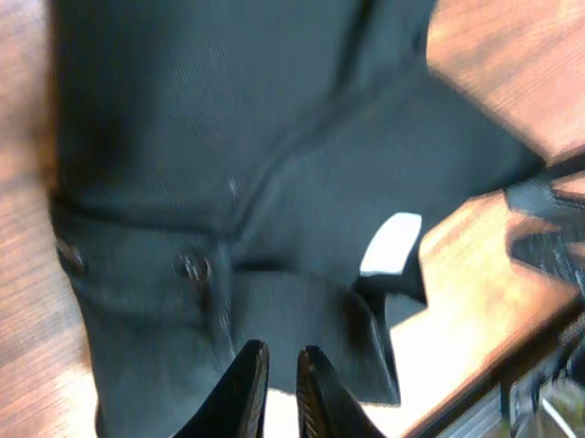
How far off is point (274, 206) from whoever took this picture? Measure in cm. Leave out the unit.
21.3
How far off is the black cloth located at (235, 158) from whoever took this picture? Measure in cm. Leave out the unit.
18.9
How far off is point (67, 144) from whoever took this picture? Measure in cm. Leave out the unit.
15.0
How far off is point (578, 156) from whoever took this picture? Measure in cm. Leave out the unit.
14.3
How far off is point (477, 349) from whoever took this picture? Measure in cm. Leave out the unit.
36.9
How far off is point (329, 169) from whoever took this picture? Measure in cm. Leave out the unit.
21.9
